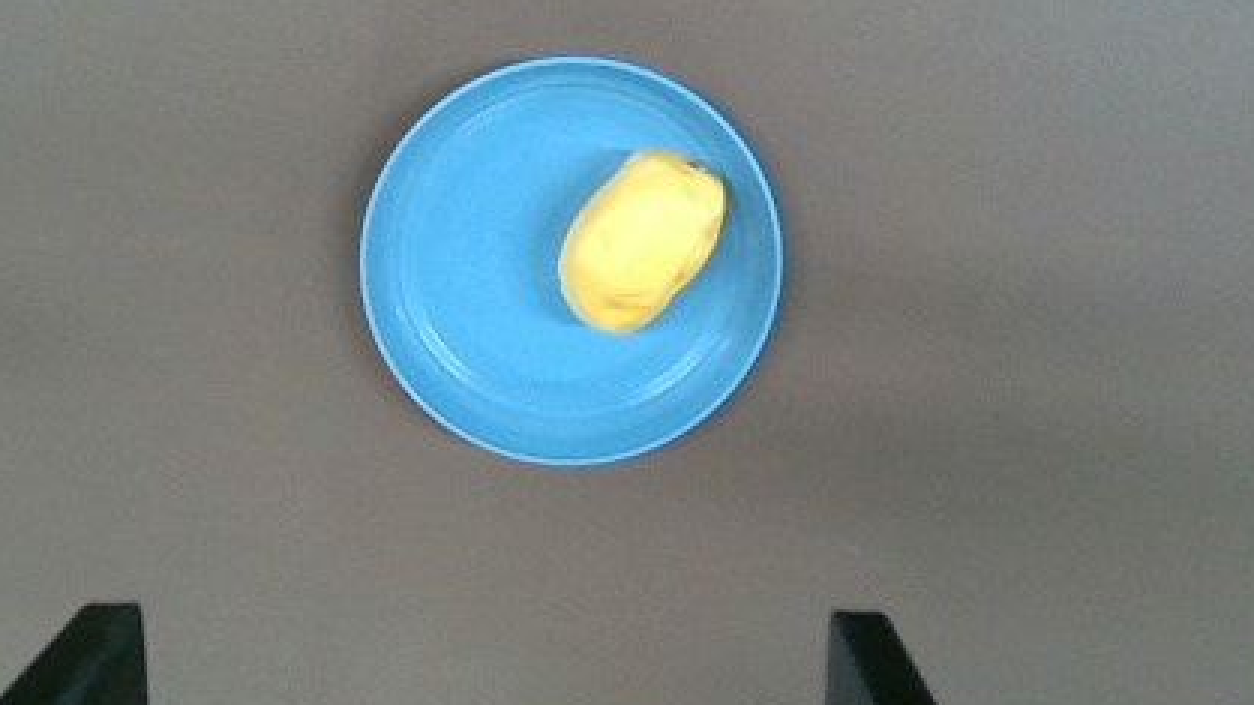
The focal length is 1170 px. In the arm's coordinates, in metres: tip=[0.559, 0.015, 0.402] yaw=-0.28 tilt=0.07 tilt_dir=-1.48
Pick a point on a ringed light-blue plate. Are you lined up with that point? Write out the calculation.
Ringed light-blue plate: pixel (484, 187)
Spot straight below the gripper: (520, 186)
Error right in the picture ≈ -0.017 m
Error up in the picture ≈ 0.000 m
Picture right, in the arm's axes = (cos(yaw), sin(yaw)) = (cos(-0.28), sin(-0.28)) = (0.961, -0.276)
Picture up, in the arm's axes = (-sin(yaw), cos(yaw)) = (0.276, 0.961)
Move = error right * picture right + error up * picture up = -0.017 * (0.961, -0.276) + 0.000 * (0.276, 0.961) = (-0.016, 0.005) m
New position = tip + move = (0.559, 0.015) + (-0.016, 0.005) = (0.543, 0.020) m
Length of the move = sqrt((-0.016)^2 + 0.005^2) = 0.017 m
Lined up (within 0.02 m)? 0.017 < 0.02, so yes
